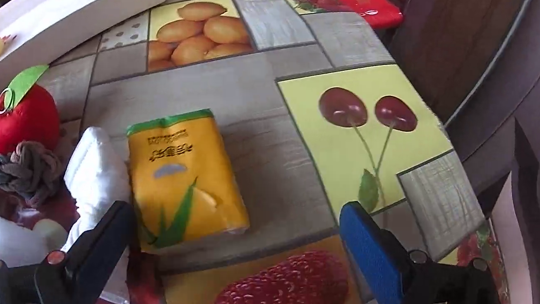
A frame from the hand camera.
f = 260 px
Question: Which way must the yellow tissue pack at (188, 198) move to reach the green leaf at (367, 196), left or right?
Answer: right

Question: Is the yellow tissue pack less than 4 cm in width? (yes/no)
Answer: no

